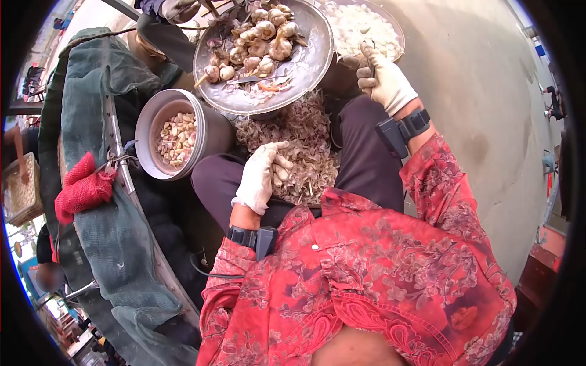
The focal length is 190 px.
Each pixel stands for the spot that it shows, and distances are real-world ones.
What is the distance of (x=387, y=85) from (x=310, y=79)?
221 millimetres

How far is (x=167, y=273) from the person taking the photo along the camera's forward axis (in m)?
0.39

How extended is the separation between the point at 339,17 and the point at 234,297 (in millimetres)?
769

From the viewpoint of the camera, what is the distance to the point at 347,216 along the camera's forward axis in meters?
0.30

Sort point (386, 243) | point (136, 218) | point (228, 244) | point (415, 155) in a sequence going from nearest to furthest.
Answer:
point (386, 243), point (415, 155), point (228, 244), point (136, 218)

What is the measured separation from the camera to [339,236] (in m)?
0.27

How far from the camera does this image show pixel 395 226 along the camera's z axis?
24.0 centimetres

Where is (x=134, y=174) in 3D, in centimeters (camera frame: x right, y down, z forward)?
(-48.3, 0.1, 44.3)

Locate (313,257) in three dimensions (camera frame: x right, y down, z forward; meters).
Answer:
(0.037, 0.124, 0.260)

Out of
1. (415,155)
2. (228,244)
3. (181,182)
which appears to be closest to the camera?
(415,155)

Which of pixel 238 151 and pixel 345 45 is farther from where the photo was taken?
pixel 238 151

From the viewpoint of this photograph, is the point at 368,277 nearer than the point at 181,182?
Yes

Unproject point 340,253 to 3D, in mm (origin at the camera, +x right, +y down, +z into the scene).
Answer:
(78, 118, 253)

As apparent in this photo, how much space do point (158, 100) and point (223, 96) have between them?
0.30m

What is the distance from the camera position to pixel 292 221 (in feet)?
1.33

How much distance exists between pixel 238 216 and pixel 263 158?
11.8 cm

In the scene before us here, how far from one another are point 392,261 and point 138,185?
0.67 meters

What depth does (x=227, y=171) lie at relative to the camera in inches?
16.55

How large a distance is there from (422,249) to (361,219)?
12.4 cm

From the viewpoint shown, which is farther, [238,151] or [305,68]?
[238,151]

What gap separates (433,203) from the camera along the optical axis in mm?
250

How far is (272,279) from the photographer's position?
241 millimetres

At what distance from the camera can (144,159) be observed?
54.7cm
